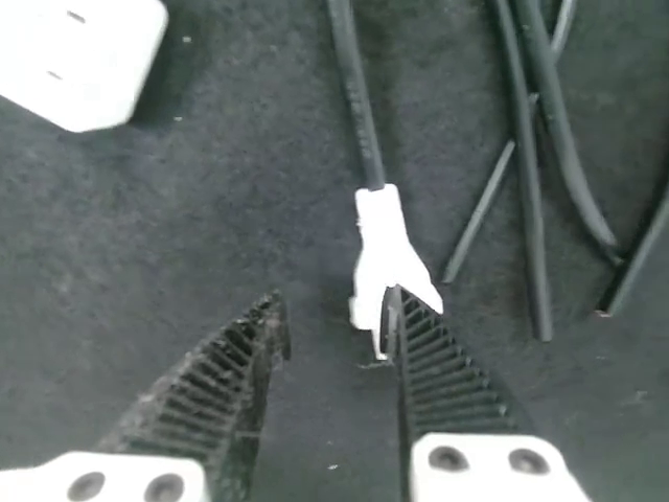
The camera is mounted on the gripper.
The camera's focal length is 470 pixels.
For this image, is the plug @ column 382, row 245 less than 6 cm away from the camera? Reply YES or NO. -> NO
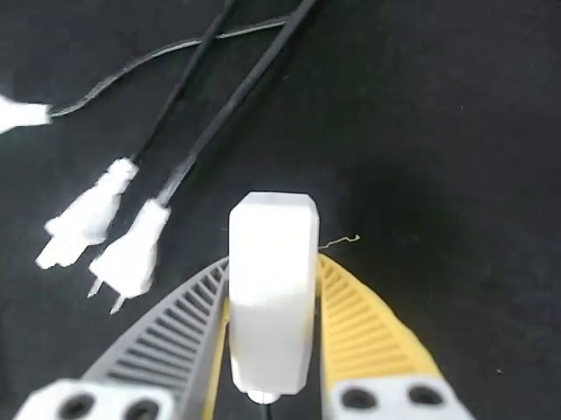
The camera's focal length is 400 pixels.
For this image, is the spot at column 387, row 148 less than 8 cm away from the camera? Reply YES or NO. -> NO
